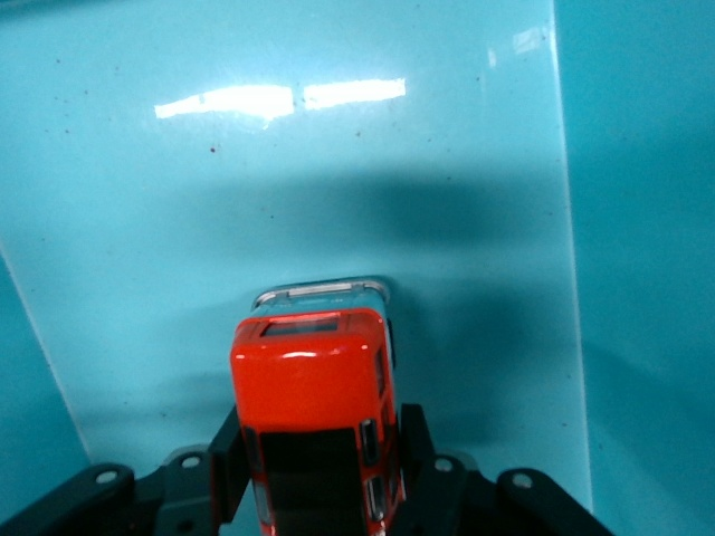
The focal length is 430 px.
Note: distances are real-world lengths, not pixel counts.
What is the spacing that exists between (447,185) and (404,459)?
97mm

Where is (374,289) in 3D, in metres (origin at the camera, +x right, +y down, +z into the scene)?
(0.006, 0.008, 0.165)

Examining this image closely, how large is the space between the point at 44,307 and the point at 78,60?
0.097m

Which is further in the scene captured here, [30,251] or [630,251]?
[30,251]

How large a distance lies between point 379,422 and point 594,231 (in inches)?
3.90

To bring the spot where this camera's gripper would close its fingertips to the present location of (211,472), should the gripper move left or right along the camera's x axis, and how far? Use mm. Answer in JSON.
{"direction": "left", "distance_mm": 28}

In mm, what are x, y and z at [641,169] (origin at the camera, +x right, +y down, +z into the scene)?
(79, -28, 120)

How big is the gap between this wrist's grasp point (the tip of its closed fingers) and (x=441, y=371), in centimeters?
5.1

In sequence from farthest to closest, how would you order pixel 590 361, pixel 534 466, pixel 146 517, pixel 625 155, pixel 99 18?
1. pixel 534 466
2. pixel 590 361
3. pixel 99 18
4. pixel 625 155
5. pixel 146 517

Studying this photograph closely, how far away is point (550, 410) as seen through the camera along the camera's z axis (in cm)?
18.4

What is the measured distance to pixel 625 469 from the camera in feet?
0.522

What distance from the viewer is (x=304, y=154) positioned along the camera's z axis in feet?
0.525

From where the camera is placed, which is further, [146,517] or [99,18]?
[99,18]

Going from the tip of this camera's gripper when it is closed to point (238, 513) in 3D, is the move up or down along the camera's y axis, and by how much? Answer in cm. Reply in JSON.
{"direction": "down", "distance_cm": 5.2}

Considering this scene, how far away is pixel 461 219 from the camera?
0.542ft

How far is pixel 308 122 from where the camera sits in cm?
15.7

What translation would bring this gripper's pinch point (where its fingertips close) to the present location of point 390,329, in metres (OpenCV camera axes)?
(0.023, -0.036, 0.005)

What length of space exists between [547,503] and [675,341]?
0.200 feet

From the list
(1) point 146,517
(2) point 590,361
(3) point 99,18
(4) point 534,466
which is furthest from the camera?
(4) point 534,466

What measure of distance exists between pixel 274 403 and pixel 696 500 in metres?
0.126

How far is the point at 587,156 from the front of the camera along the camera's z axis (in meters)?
0.145

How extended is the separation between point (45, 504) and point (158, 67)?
137mm

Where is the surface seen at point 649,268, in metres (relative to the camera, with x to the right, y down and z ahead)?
(0.084, 0.000, 0.125)

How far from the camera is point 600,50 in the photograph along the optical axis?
0.129 metres

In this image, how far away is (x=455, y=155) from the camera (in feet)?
0.524

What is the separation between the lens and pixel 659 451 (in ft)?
0.450

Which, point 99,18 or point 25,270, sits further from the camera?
point 25,270
